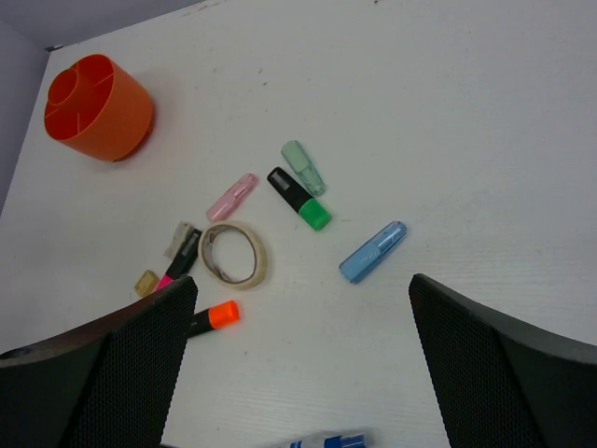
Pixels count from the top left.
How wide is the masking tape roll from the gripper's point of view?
7.8 centimetres

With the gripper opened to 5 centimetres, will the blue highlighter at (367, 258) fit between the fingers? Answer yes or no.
Yes

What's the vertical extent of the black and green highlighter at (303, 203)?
1.6 centimetres

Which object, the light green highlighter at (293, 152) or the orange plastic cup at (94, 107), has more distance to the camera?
The orange plastic cup

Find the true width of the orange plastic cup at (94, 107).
16.6 centimetres

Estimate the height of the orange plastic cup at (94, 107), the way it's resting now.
9.8 centimetres

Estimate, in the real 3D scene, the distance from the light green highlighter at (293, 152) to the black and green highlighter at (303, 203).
7.5 centimetres

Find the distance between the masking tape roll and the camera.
48.6 centimetres

